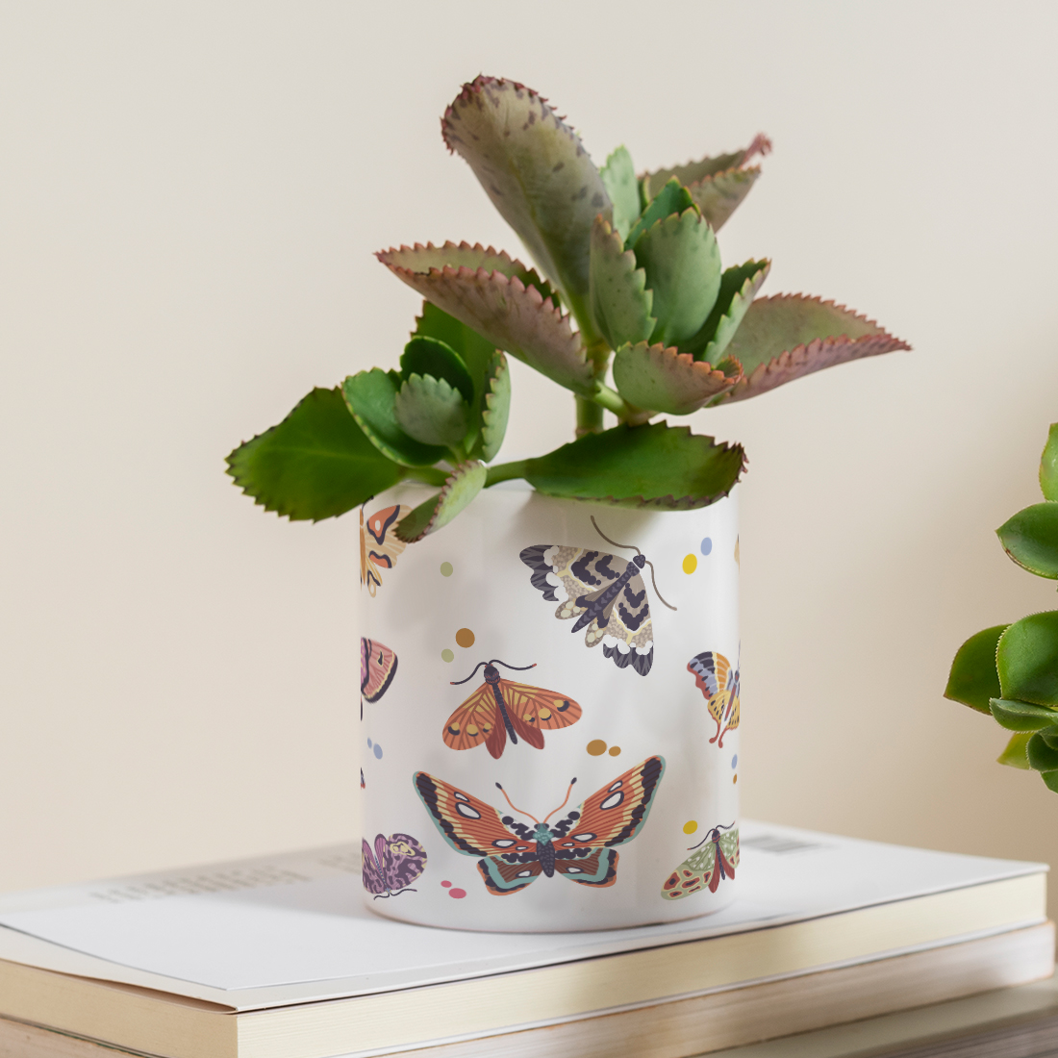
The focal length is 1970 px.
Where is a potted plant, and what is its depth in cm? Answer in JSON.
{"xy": [552, 540], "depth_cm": 45.8}
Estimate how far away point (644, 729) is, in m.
0.464
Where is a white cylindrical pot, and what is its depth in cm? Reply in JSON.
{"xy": [550, 711], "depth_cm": 45.8}
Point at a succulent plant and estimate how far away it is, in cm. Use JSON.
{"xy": [535, 314], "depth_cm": 43.6}
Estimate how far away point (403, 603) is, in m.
0.472
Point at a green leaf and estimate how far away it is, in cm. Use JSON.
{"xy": [530, 176], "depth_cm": 45.2}
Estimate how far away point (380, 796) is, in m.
0.479
